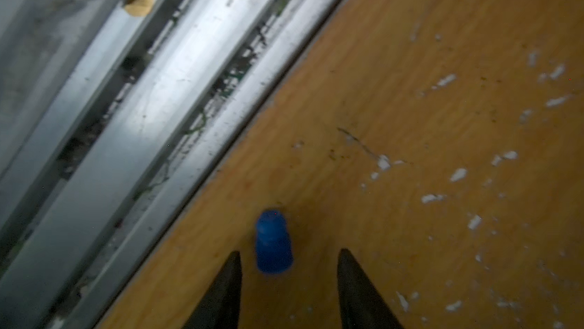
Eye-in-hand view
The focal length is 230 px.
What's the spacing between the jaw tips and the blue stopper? Distance is 1 centimetre.
